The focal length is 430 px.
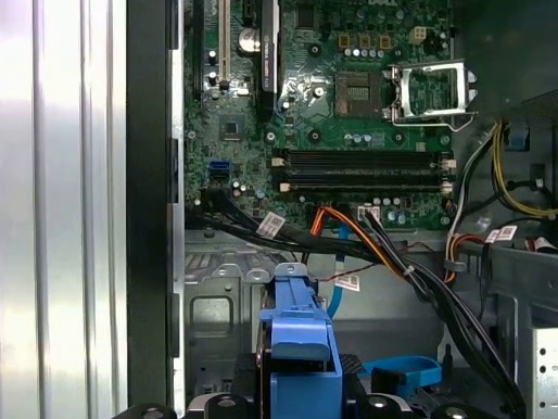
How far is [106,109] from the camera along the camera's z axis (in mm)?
370

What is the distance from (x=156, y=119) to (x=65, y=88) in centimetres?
21.5

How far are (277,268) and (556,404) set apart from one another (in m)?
0.176

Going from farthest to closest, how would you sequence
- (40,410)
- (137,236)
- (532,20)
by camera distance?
(40,410), (532,20), (137,236)

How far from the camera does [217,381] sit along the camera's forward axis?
0.374 metres

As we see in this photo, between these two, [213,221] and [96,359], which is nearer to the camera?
[213,221]

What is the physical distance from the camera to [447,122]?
0.385 m

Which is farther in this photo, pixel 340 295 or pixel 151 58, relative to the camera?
pixel 340 295

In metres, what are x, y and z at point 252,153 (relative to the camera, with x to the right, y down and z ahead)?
(-0.023, -0.048, 0.368)

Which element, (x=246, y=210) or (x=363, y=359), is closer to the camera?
(x=246, y=210)

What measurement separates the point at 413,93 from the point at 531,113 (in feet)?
0.312

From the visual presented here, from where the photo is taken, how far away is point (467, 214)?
400 millimetres

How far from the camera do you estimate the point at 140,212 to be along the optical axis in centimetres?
20.3

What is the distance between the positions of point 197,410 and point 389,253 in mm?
240

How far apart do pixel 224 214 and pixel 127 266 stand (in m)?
0.122

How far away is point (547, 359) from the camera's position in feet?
0.800

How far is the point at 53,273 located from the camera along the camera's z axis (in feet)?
1.195

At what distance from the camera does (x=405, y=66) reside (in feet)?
1.231

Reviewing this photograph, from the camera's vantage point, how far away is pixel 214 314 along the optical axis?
37.8 centimetres

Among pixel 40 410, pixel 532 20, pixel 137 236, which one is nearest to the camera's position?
pixel 137 236

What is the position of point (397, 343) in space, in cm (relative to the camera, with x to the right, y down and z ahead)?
(11.0, 12.5, 40.2)

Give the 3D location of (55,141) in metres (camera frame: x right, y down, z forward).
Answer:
(-0.193, -0.059, 0.365)

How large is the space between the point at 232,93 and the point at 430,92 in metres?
0.176
